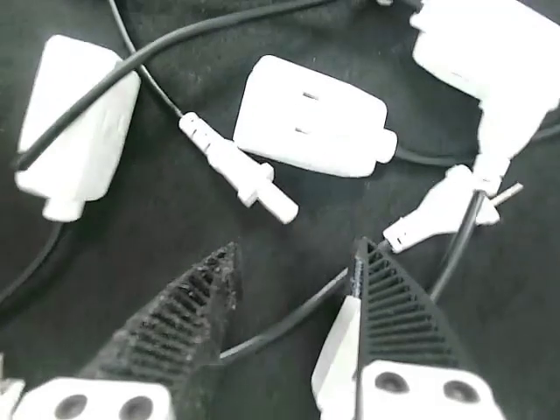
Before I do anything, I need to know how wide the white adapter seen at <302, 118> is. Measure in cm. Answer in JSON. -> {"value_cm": 3.2}
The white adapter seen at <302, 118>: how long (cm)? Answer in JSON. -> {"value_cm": 5.8}
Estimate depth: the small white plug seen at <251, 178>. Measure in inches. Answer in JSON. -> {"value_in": 5.4}
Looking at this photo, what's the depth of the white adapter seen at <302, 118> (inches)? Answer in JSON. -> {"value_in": 5.3}
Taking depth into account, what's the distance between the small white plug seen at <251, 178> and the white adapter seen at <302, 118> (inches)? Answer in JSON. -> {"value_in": 1.1}
